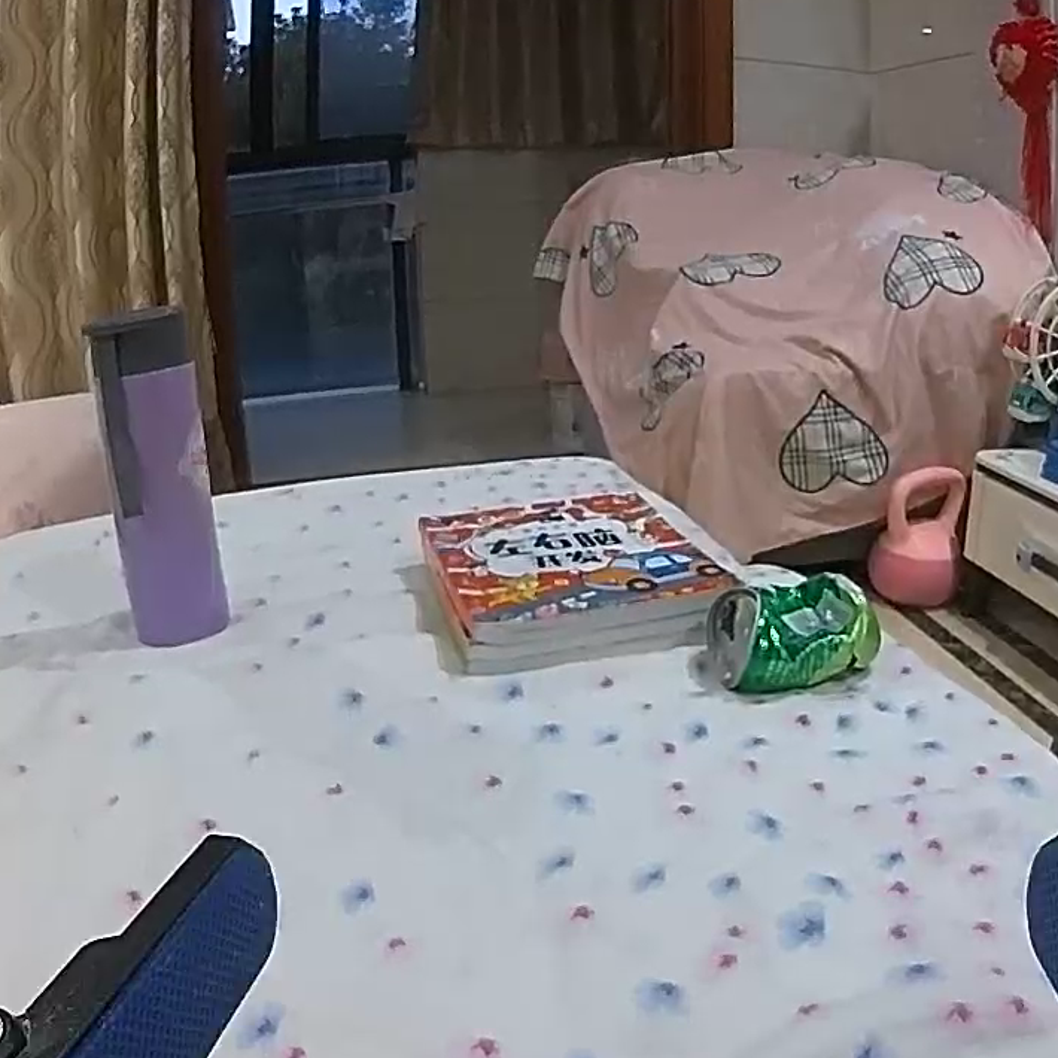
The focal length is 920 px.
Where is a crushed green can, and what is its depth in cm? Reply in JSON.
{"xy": [796, 631], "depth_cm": 48.3}
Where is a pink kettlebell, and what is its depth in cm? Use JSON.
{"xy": [920, 534], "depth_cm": 168.2}
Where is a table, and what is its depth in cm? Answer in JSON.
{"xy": [540, 941], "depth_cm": 30.1}
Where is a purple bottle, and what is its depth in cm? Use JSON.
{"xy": [160, 479], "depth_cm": 46.3}
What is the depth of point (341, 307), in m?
3.59
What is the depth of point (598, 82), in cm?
339.1
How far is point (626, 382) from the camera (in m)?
1.86
